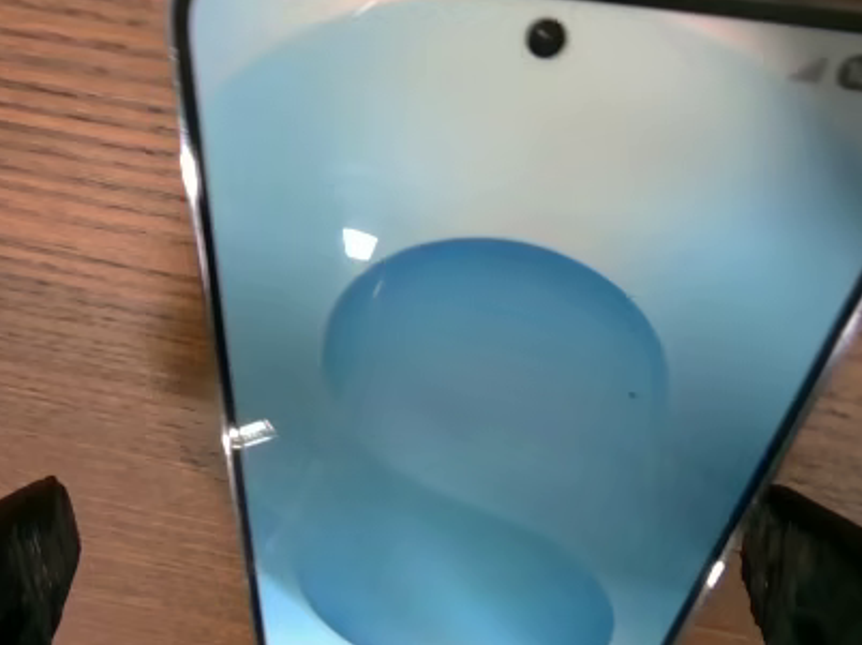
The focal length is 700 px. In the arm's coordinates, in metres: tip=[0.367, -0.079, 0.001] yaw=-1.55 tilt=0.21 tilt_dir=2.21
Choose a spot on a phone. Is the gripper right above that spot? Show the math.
Phone: pixel (560, 178)
Where the gripper would land: (423, 482)
Error right in the image: about 0.014 m
Error up in the image: about 0.049 m
Image right, in the arm's axes = (cos(yaw), sin(yaw)) = (cos(-1.55), sin(-1.55)) = (0.021, -1.000)
Image up, in the arm's axes = (-sin(yaw), cos(yaw)) = (1.000, 0.021)
Move = error right * image right + error up * image up = 0.014 * (0.021, -1.000) + 0.049 * (1.000, 0.021) = (0.049, -0.013) m
New position = tip + move = (0.367, -0.079) + (0.049, -0.013) = (0.416, -0.092) m
Length of the move = sqrt(0.049^2 + (-0.013)^2) = 0.051 m
Lined up (within 0.02 m)? 0.051 >= 0.02, so no
